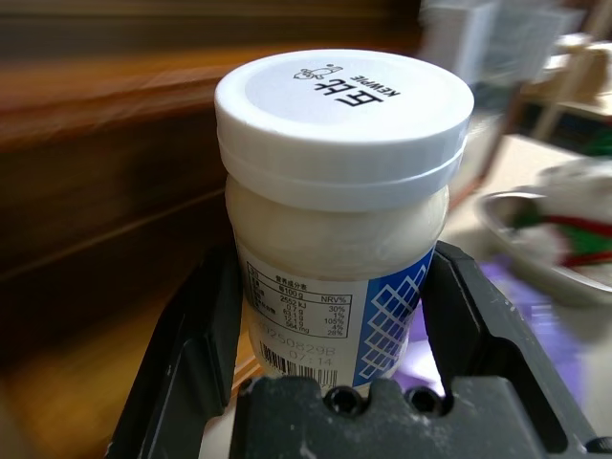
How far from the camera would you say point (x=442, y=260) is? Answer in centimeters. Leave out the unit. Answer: 9.0
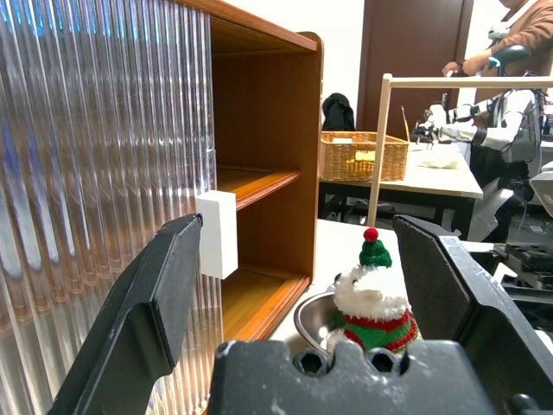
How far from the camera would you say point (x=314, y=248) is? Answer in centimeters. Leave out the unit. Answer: 49.5
